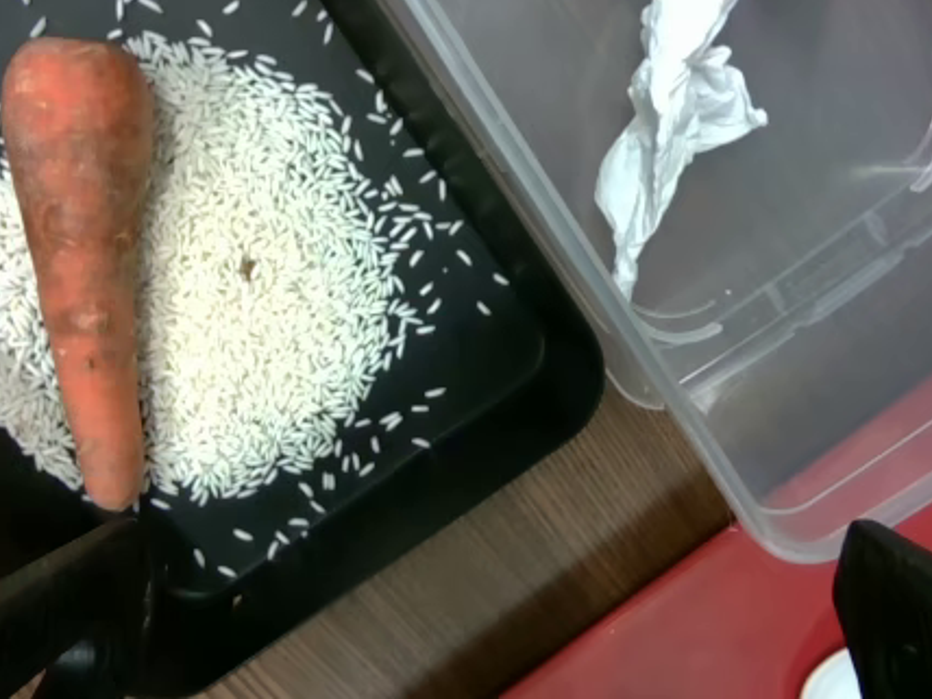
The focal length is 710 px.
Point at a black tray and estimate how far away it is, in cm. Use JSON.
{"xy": [525, 362], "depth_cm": 25.7}
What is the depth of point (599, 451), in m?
0.27
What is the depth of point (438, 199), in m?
0.24
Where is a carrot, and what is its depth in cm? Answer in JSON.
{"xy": [75, 96], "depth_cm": 18.4}
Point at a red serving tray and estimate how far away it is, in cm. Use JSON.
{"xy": [724, 632], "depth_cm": 29.4}
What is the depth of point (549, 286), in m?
0.25
